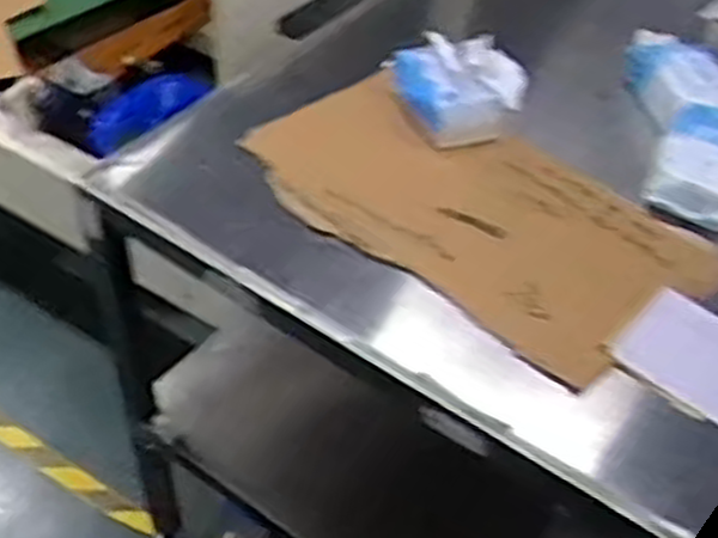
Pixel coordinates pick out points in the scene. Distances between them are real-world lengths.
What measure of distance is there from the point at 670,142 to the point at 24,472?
132.2 cm

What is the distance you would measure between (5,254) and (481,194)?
1.376 m

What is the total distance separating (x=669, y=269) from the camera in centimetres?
102.8

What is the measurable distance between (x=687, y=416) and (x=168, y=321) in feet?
4.263

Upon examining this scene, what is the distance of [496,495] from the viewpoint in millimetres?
1239

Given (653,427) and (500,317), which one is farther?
(500,317)

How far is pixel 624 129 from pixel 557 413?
1.646 feet

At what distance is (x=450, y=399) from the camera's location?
884 millimetres

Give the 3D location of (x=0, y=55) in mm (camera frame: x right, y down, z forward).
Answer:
(-819, -488, 2171)

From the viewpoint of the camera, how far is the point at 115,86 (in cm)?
210.9

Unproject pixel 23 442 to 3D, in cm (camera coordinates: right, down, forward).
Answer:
(-65.1, 33.8, 184.2)

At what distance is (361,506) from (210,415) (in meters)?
0.250

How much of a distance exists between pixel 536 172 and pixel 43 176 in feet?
3.816

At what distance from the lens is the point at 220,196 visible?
107.1cm

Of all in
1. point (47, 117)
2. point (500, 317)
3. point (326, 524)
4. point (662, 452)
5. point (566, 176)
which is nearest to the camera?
point (662, 452)

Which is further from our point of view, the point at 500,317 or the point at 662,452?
the point at 500,317

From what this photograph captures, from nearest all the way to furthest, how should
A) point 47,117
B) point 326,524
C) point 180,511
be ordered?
point 326,524, point 180,511, point 47,117

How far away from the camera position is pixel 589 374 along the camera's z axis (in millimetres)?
926

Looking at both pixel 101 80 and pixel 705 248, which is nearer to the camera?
pixel 705 248

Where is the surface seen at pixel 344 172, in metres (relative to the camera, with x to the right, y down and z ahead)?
(-0.017, -0.113, 1.108)

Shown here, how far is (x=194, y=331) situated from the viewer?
6.405 feet

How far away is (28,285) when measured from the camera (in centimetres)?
213.8

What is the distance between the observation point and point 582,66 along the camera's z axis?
1.240 m
